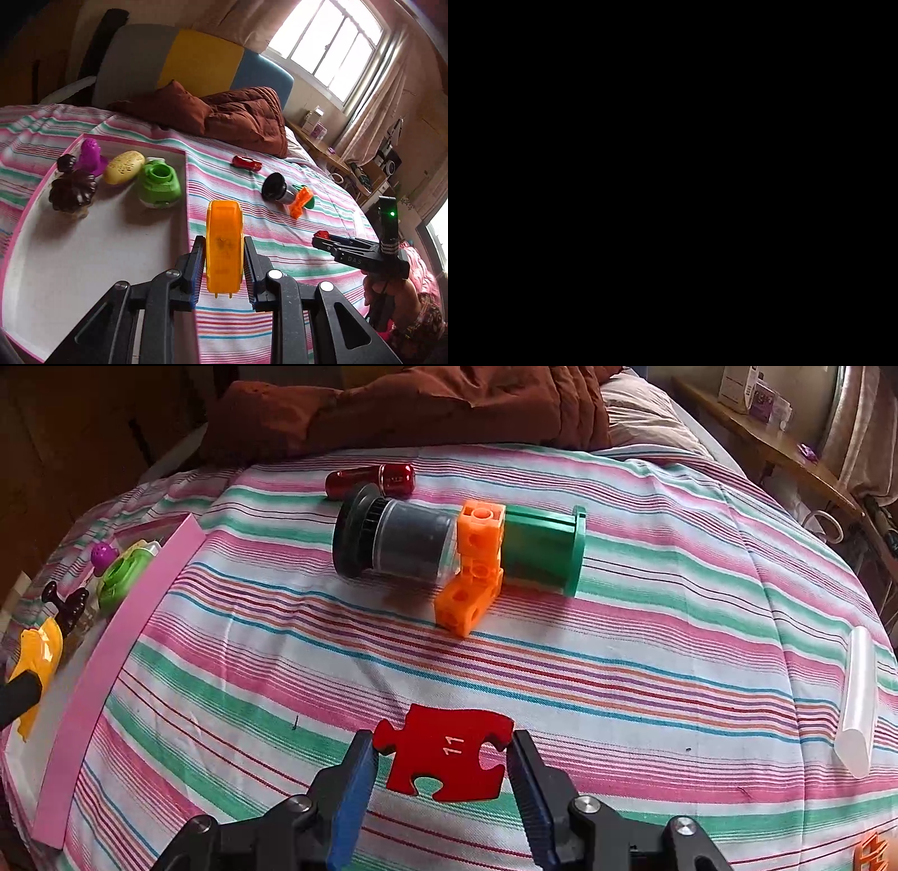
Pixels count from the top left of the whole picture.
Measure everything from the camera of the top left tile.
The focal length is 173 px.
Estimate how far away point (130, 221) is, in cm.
17.4
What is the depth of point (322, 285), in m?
0.063
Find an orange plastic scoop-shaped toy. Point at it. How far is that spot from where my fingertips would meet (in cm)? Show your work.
Where the fingertips would meet: pixel (222, 240), depth ≈ 13.1 cm
Orange plastic scoop-shaped toy: pixel (224, 246), depth ≈ 10.7 cm
Ahead = object depth - fingertip depth = 10.7 - 13.1 = -2.4 cm
Right of the fingertips ≈ 0.1 cm
Down from the fingertips ≈ -0.2 cm
Straight-line distance = √(ahead² + right² + down²) = √((-2.4)² + 0.1² + (-0.2)²) = 2.4 cm
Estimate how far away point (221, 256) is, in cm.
10.6
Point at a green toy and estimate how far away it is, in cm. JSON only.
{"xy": [159, 181], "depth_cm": 18.5}
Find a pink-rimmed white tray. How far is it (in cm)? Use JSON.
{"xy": [183, 179], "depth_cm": 22.4}
